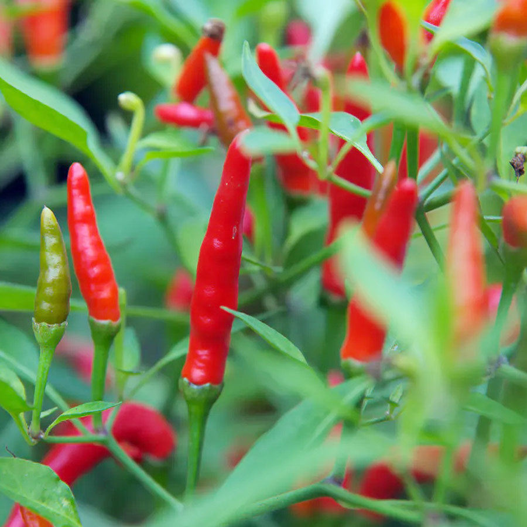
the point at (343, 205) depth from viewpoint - 9in
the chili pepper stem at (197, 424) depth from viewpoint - 8in
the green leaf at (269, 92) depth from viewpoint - 7in
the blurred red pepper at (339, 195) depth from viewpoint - 9in
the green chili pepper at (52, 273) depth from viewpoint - 8in
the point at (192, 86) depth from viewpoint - 10in
